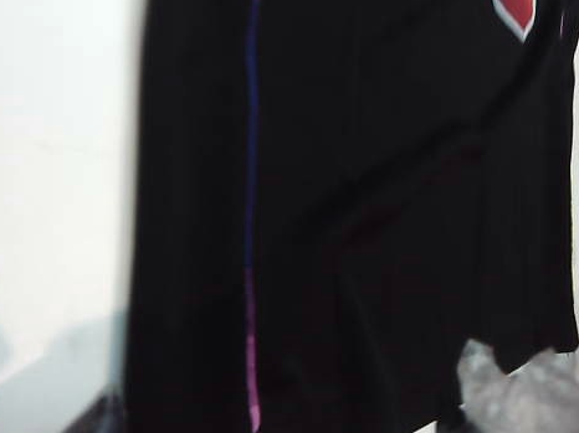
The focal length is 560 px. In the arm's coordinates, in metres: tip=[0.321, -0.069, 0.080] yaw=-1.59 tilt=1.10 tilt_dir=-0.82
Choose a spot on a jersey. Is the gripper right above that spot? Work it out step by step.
Jersey: at (355, 101)
Spot straight below the gripper: (81, 372)
Gap right in the picture ≈ 0.100 m
Gap up in the picture ≈ 0.091 m
Picture right, in the arm's axes = (cos(yaw), sin(yaw)) = (cos(-1.59), sin(-1.59)) = (-0.019, -1.000)
Picture up, in the arm's axes = (-sin(yaw), cos(yaw)) = (1.000, -0.019)
Move = gap right × picture right + gap up × picture up = 0.100 × (-0.019, -1.000) + 0.091 × (1.000, -0.019) = (0.089, -0.102) m
New position = tip + move = (0.321, -0.069) + (0.089, -0.102) = (0.410, -0.171) m
Length of the move = √(0.089² + (-0.102)²) = 0.135 m
Lined up (within 0.02 m)? 0.135 ≥ 0.02, so no
